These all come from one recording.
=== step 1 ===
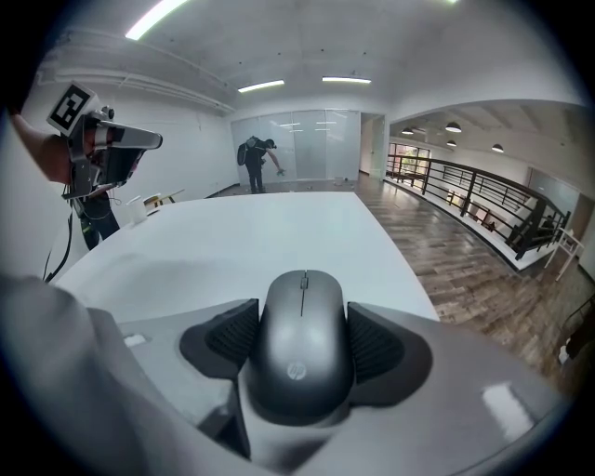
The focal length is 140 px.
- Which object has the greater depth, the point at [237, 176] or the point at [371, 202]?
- The point at [237, 176]
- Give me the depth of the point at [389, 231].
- Approximately 1.55 meters
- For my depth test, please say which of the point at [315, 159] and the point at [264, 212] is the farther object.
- The point at [315, 159]
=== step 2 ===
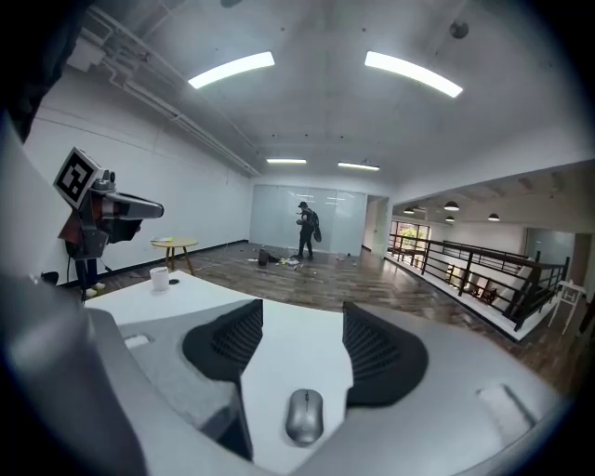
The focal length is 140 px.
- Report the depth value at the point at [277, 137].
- Approximately 3.67 meters
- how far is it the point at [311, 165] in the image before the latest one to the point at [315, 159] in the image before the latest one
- Approximately 0.24 meters
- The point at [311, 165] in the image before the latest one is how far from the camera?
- Approximately 4.22 meters
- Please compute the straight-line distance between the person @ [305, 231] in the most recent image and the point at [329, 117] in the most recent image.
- Approximately 2.95 meters
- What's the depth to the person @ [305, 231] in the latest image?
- Approximately 3.93 meters
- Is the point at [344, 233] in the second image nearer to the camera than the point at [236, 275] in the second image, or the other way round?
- The point at [236, 275] in the second image
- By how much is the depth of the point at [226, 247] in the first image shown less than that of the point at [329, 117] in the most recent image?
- 2.45 meters
